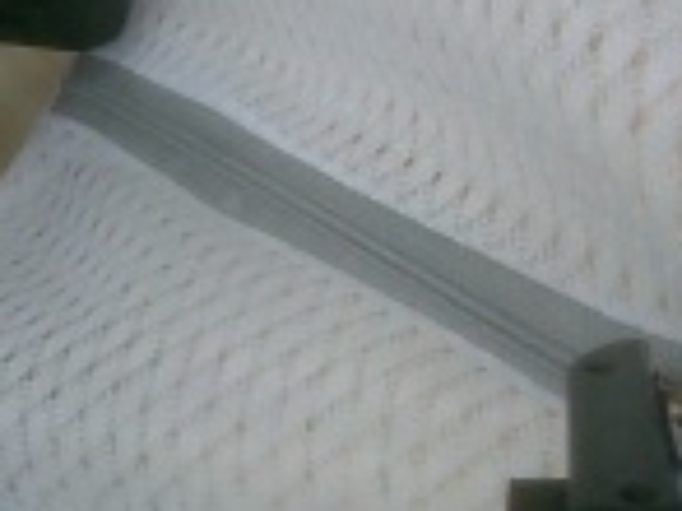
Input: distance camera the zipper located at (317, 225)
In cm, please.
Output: 18.2 cm
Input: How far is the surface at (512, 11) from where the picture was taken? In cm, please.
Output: 15.6 cm
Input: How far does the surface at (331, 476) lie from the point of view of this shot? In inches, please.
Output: 6.2 in
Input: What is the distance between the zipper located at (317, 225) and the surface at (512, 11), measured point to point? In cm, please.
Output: 5.1 cm
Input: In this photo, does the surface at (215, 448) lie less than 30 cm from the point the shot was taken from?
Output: Yep
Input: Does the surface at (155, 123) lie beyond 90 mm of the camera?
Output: Yep
